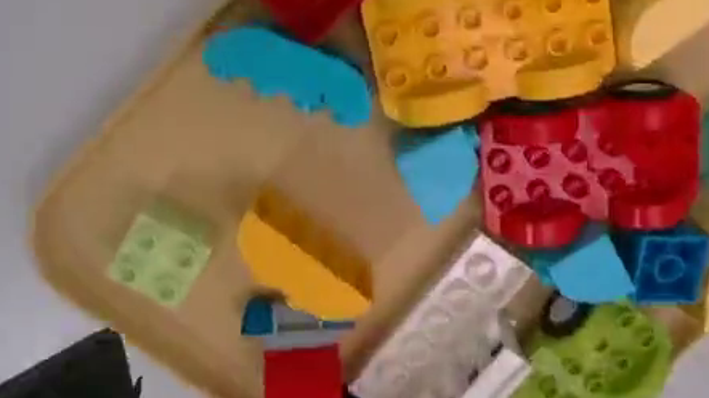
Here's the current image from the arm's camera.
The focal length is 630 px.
1. To fix the centring error on the pale yellow brick near (677, 13), should the camera be rotated right or left?
right
2. If this photo were printed on clear film and viewed from the front, would the orange-yellow curved brick near (300, 260) be on the right or left of the pale yellow brick near (677, 13)?
left
